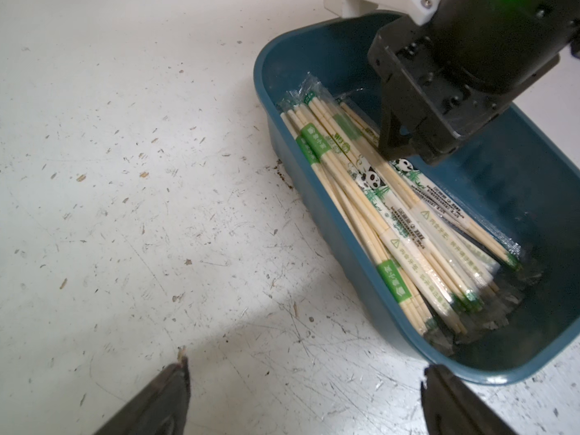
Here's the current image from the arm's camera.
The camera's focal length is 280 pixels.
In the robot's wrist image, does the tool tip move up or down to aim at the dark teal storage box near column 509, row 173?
Up

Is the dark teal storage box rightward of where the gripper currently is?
Yes

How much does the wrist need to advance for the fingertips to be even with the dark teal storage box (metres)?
0.150 m

